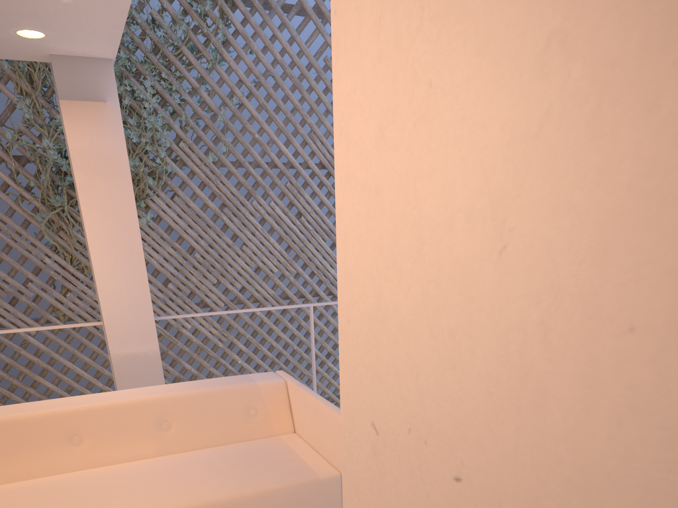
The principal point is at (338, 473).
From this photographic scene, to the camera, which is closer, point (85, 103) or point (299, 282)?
point (85, 103)

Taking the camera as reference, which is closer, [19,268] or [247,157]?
[19,268]

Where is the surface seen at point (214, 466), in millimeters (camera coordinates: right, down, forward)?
(-311, -15, 1358)

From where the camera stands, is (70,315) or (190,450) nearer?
(190,450)

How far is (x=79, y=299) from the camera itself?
118 inches

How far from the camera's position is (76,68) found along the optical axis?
1.41 m

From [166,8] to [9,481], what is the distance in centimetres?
274

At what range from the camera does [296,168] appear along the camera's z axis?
3.33m

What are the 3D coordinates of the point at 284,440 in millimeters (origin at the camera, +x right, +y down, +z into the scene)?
(-153, -92, 1529)

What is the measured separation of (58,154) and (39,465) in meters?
2.24

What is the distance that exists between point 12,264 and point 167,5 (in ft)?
4.81

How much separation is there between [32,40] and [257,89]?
2205 millimetres

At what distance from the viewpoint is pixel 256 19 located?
4.02 m

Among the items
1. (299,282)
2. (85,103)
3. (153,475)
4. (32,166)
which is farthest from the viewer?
(299,282)

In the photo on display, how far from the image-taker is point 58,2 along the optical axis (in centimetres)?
107

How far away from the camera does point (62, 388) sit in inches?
174

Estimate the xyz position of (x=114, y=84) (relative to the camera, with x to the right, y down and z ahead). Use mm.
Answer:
(-599, -1040, 1456)

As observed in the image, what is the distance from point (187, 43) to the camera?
113 inches

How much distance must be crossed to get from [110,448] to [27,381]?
137 inches

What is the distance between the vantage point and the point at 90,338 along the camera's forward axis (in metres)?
3.13

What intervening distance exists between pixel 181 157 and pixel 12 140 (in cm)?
81

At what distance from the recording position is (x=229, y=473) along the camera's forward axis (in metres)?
1.32

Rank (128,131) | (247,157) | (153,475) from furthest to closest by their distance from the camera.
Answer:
(247,157)
(128,131)
(153,475)
